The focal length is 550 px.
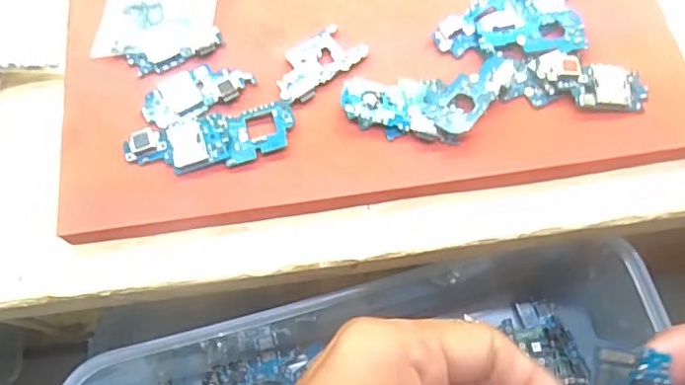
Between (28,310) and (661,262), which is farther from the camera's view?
(661,262)

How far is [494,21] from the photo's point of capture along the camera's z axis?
22.0 cm

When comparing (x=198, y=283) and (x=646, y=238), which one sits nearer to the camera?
(x=198, y=283)

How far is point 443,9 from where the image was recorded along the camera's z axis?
0.754 ft

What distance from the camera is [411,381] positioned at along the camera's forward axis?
0.162m

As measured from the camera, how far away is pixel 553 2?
227 millimetres

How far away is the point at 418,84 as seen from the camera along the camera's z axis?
0.214 meters

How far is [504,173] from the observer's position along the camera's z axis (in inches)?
8.05

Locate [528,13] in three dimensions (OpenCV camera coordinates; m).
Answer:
(0.075, -0.073, 0.223)

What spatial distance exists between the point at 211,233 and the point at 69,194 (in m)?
0.055

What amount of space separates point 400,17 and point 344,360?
5.59 inches

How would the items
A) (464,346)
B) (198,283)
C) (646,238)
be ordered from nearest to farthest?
1. (464,346)
2. (198,283)
3. (646,238)

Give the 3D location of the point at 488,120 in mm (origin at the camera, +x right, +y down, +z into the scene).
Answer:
(56, -27, 210)

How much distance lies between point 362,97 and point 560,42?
3.22 inches

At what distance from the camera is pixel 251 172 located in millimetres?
206

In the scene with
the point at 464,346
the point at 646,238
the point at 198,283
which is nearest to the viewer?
the point at 464,346

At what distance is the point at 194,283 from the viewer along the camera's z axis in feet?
0.659

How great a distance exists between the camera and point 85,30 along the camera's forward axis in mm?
226

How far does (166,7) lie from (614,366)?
21.1cm

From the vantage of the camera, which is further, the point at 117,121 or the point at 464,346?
the point at 117,121

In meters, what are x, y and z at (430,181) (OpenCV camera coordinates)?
(0.033, -0.004, 0.204)

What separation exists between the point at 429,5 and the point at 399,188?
8.4 centimetres
